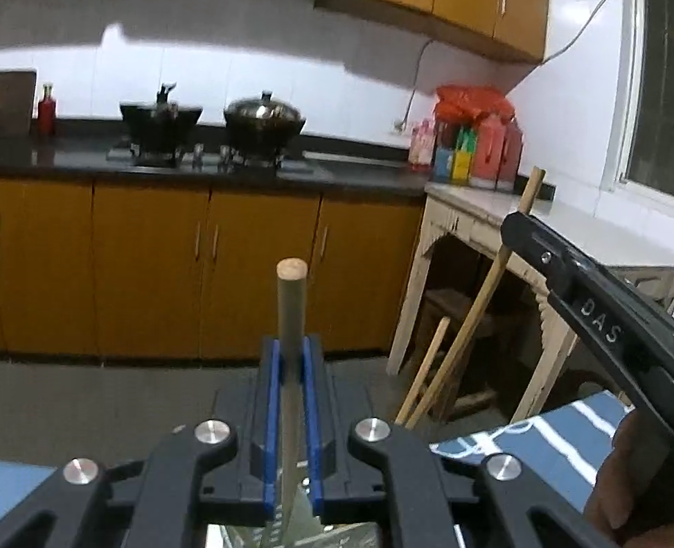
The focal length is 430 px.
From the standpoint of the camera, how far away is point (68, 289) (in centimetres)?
121.8

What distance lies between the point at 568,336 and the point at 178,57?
68.10 inches

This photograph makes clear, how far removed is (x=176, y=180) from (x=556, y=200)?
1.655 metres

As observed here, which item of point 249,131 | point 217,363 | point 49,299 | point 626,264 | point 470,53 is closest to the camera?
point 626,264

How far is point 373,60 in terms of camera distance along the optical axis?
184.4cm

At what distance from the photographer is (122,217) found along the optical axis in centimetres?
119.7

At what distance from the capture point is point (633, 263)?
0.957 meters

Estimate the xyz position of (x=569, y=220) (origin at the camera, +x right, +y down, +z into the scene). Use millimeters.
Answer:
(841, -174, 1357)

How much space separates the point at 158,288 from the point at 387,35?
5.088 ft

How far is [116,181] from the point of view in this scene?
1.144 m

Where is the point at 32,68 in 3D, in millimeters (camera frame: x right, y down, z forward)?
(-1261, -851, 1285)

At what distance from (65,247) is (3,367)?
0.569m

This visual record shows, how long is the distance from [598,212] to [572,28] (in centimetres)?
90.0

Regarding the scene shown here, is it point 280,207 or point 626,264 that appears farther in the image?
point 280,207

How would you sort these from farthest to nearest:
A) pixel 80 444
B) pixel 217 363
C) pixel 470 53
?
pixel 470 53, pixel 217 363, pixel 80 444

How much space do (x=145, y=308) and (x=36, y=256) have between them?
0.423 metres

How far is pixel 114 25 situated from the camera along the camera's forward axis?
1.363 m

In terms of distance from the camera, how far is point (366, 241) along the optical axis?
155.9cm

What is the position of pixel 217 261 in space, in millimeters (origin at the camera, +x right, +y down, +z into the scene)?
(-396, -41, 1381)

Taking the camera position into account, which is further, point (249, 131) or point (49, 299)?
point (249, 131)

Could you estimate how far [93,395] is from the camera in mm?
1236

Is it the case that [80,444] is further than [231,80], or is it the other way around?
[231,80]

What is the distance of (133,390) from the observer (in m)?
1.329
